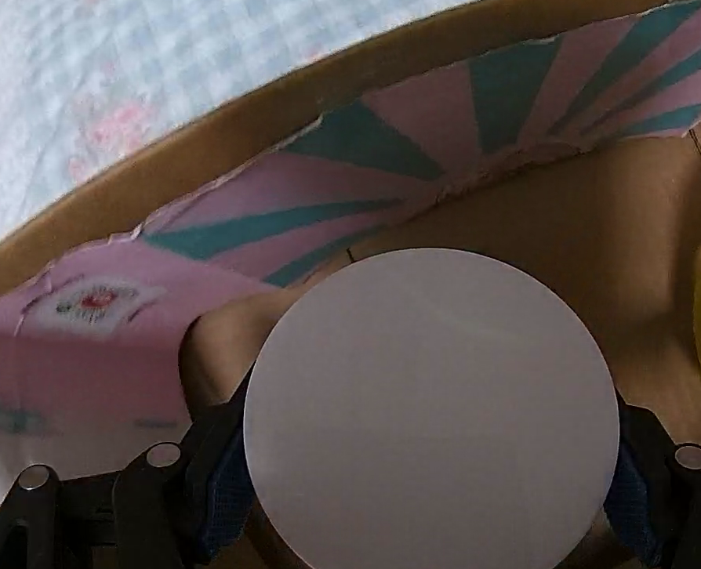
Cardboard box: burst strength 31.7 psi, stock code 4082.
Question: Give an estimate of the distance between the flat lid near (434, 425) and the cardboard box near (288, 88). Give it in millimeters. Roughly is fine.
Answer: ~60 mm

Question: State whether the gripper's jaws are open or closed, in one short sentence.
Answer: The jaws are open, spread to either side of a pale round disc.

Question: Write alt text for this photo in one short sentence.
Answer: A black gripper with a pale round disc between its jaws over a cardboard box with pink and teal stripes.

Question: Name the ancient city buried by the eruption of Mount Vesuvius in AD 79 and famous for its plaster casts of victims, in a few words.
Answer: Pompeii

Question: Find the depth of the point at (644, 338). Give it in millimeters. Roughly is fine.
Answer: ~143 mm

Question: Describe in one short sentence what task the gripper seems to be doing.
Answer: It seems to be putting a round, flat object into a cardboard box or taking it out.

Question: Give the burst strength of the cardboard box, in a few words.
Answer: 31.7 psi

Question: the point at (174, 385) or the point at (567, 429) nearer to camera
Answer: The point at (567, 429)

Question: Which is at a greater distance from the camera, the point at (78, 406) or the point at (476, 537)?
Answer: The point at (78, 406)

